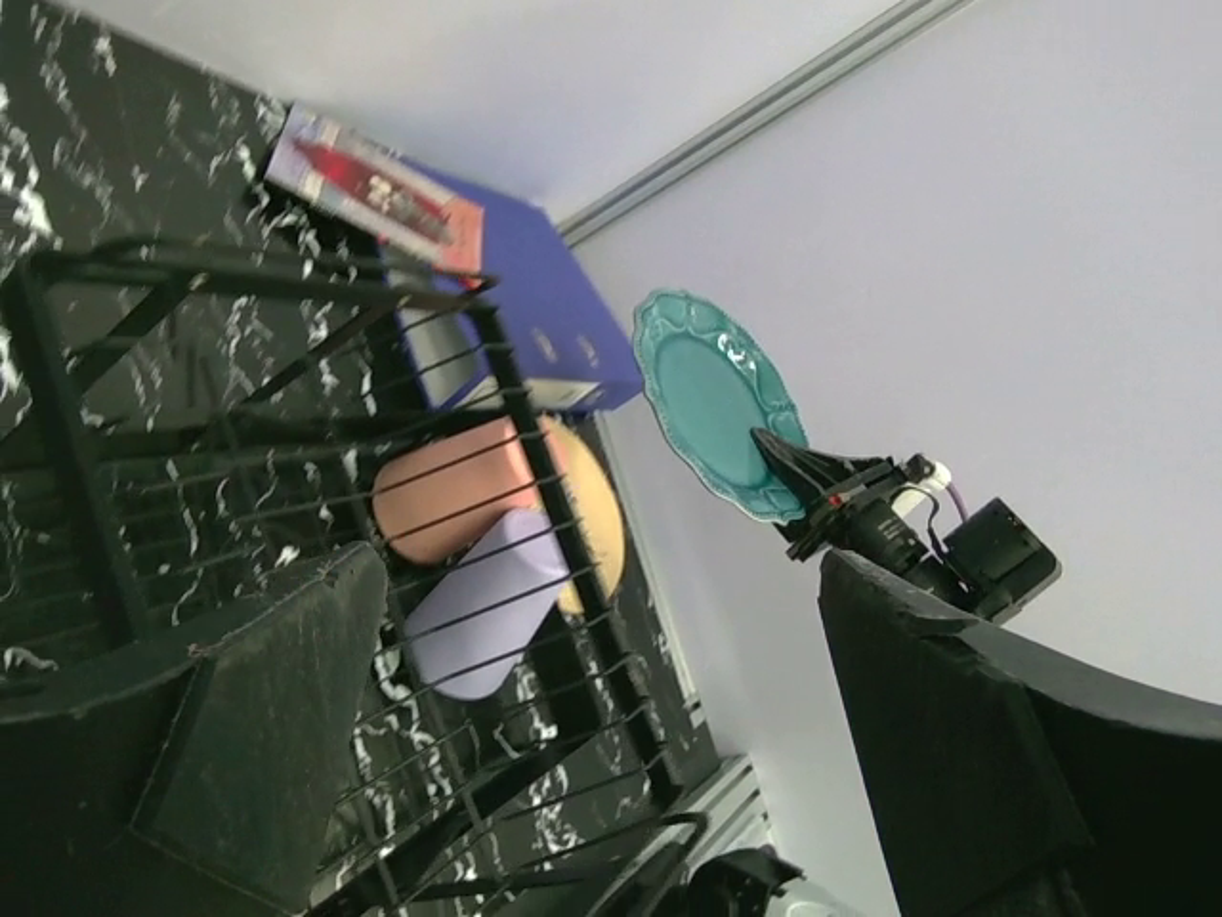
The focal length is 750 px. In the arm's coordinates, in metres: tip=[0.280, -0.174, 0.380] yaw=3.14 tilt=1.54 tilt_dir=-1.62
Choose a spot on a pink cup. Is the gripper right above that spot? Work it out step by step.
Pink cup: pixel (440, 495)
Going straight down, the gripper lands: left of the image
Gap right in the image ≈ 0.169 m
Gap up in the image ≈ 0.230 m
Image right, in the arm's axes = (cos(yaw), sin(yaw)) = (cos(3.14), sin(3.14)) = (-1.000, 0.002)
Image up, in the arm's axes = (-sin(yaw), cos(yaw)) = (-0.002, -1.000)
Move = gap right × image right + gap up × image up = 0.169 × (-1.000, 0.002) + 0.230 × (-0.002, -1.000) = (-0.169, -0.230) m
New position = tip + move = (0.280, -0.174) + (-0.169, -0.230) = (0.111, -0.404) m
Distance to move = √((-0.169)² + (-0.230)²) = 0.285 m
Lined up (within 0.02 m)? 0.285 ≥ 0.02, so no
